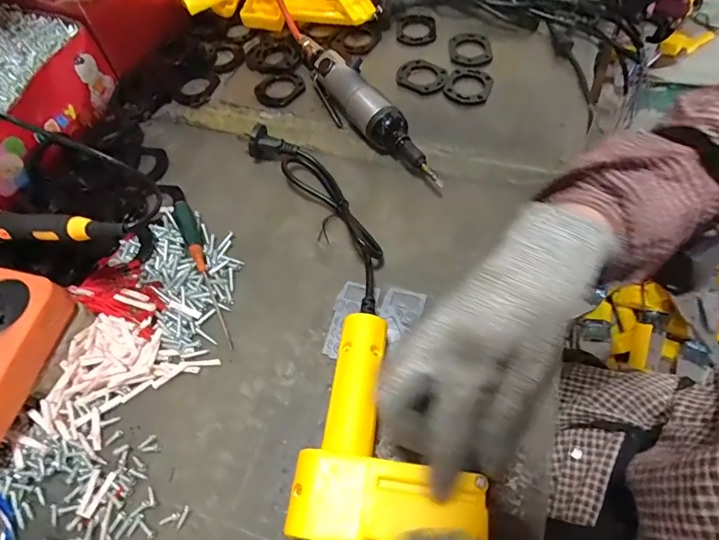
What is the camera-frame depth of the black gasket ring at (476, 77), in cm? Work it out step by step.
Opposite edges: (443, 87), (492, 86)
Actual size parallel to the image plane ≈ 5.4 cm
Apparent size = √((492 − 443)² + (87 − 86)²) = 49 px
Focal length ≈ 450 px
Depth = focal length × actual size ÷ apparent size = 450 × 5.4 ÷ 49 = 49.6 cm
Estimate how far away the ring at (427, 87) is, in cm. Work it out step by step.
Opposite edges: (399, 67), (444, 87)
Actual size parallel to the image plane ≈ 5.6 cm
Apparent size = √((444 − 399)² + (87 − 67)²) = 49 px
Depth = focal length × actual size ÷ apparent size = 450 × 5.6 ÷ 49 = 51.4 cm
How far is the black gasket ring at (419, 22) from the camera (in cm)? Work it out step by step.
Opposite edges: (396, 30), (436, 30)
Actual size parallel to the image plane ≈ 5.0 cm
Apparent size = 436 − 396 = 40 px
Depth = focal length × actual size ÷ apparent size = 450 × 5.0 ÷ 40 = 56.2 cm
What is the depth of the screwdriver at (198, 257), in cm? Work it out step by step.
Opposite edges: (173, 206), (233, 342)
Actual size parallel to the image plane ≈ 12.9 cm
Apparent size = √((233 − 173)² + (342 − 206)²) = 149 px
Depth = focal length × actual size ÷ apparent size = 450 × 12.9 ÷ 149 = 39.0 cm
